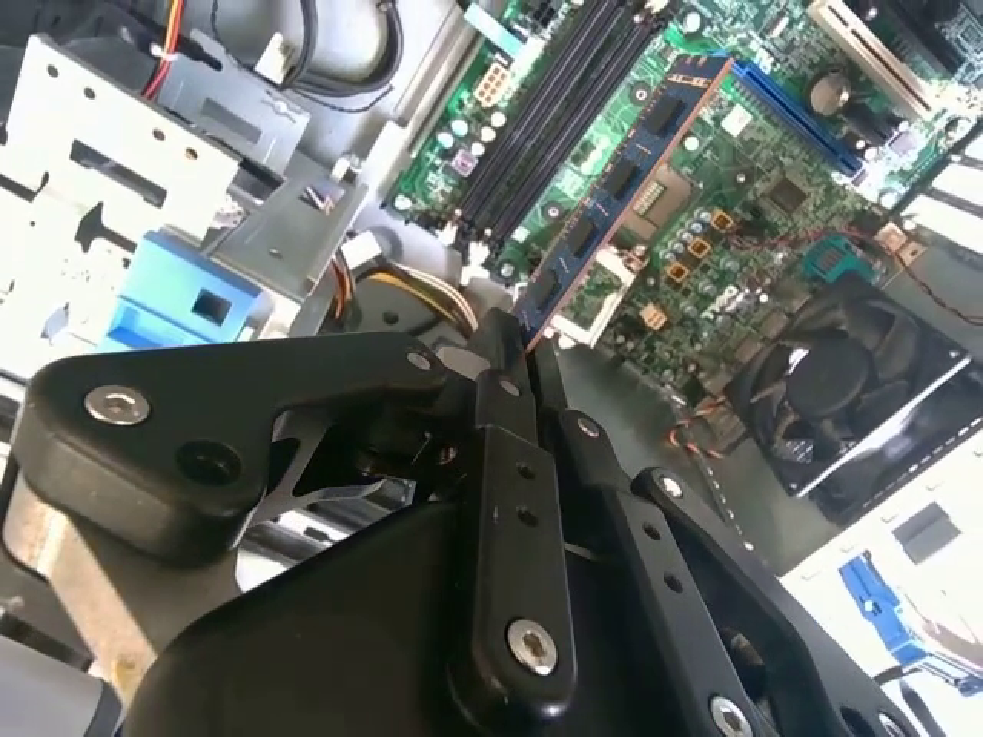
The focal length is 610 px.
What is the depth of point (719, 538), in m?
0.103
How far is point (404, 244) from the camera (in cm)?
36.2
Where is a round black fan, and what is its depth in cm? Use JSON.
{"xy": [840, 369], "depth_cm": 28.9}
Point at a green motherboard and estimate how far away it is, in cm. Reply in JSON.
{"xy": [739, 231], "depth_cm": 35.3}
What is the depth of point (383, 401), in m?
0.098
